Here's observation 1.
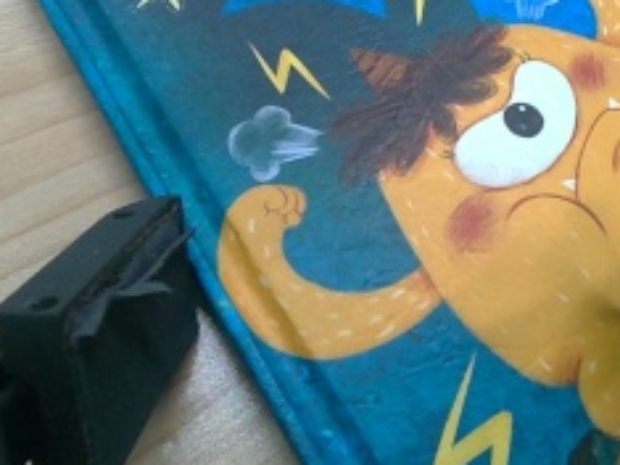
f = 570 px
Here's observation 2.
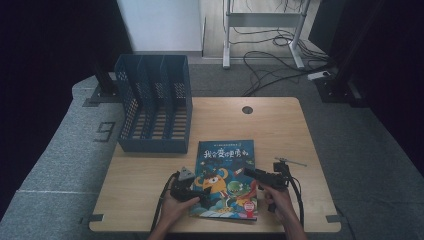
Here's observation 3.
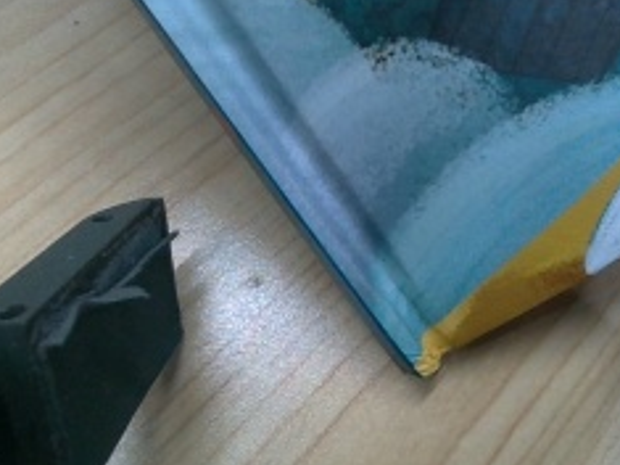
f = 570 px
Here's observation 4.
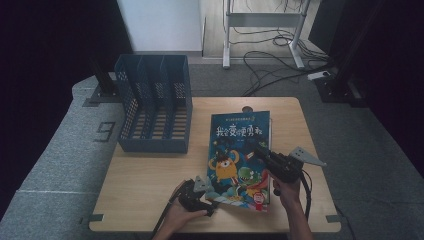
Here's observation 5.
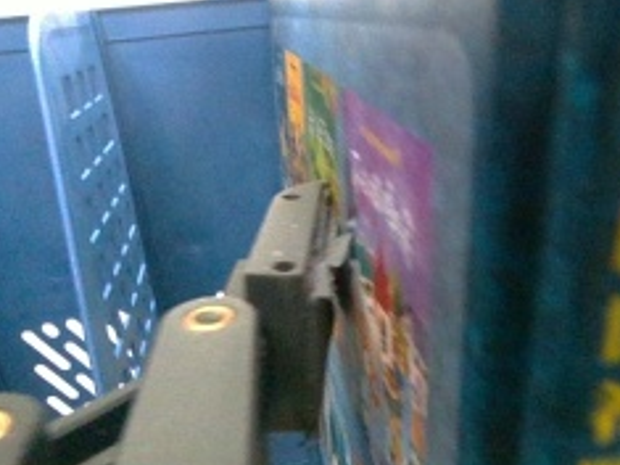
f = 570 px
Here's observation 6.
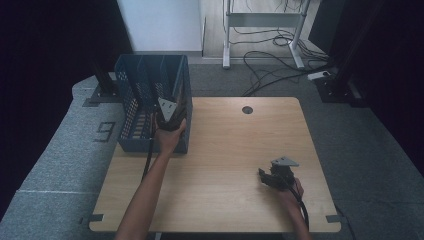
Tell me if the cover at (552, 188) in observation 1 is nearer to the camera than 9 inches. Yes
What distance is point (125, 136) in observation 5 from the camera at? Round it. About 10 inches.
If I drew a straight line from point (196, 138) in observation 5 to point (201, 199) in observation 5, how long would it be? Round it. They're about 1 inch apart.
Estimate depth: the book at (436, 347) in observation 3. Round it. Around 4 inches.
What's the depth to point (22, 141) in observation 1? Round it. Its depth is about 5 inches.
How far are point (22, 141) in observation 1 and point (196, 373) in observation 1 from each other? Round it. Roughly 2 inches.
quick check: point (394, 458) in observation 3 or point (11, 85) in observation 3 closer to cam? Point (394, 458) in observation 3.
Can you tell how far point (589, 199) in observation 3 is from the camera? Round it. Close to 3 inches.
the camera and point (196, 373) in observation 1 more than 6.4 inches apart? No
